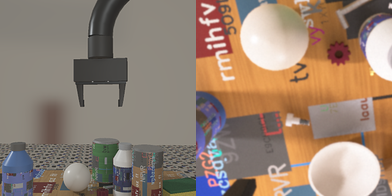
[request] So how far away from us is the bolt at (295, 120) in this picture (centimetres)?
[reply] 33.4
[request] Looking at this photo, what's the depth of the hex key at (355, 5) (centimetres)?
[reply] 28.1
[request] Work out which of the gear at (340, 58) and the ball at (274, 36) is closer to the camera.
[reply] ball
